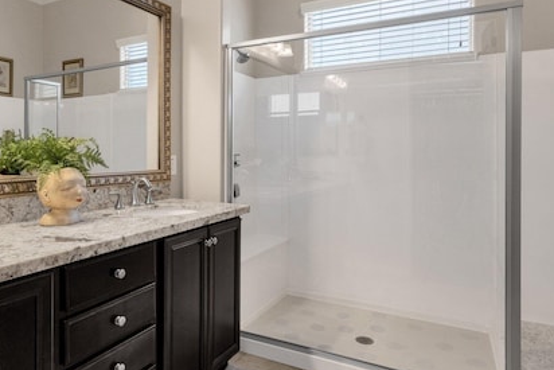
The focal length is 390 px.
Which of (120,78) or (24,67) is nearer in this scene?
(24,67)

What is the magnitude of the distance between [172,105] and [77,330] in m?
1.47

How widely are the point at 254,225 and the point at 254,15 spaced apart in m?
1.78

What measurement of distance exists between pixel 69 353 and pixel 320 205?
207 centimetres

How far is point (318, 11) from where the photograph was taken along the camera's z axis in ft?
10.1

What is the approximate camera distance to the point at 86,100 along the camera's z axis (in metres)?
1.73

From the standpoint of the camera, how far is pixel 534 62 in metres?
2.56

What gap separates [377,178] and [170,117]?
4.86ft

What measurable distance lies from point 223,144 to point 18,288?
1.52 m

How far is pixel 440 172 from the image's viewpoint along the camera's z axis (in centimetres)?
263

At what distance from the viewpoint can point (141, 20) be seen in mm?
2015

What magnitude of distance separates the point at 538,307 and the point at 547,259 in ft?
1.01

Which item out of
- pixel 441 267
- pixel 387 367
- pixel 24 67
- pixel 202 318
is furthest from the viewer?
pixel 441 267

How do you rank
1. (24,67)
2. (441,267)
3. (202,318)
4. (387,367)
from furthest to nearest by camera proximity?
(441,267)
(387,367)
(202,318)
(24,67)

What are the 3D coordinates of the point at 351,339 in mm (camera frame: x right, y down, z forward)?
(413, 885, 2451)

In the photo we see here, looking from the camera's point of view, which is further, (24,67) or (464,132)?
(464,132)

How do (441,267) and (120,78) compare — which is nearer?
(120,78)

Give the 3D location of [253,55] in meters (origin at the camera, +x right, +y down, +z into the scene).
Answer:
(-0.16, -0.86, 2.50)

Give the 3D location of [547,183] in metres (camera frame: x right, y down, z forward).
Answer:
(1.64, -0.03, 2.64)

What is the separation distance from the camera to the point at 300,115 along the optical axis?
2.90 metres

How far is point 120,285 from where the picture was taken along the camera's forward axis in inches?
51.0

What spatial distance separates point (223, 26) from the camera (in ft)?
7.42

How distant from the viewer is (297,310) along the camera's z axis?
2.80 m
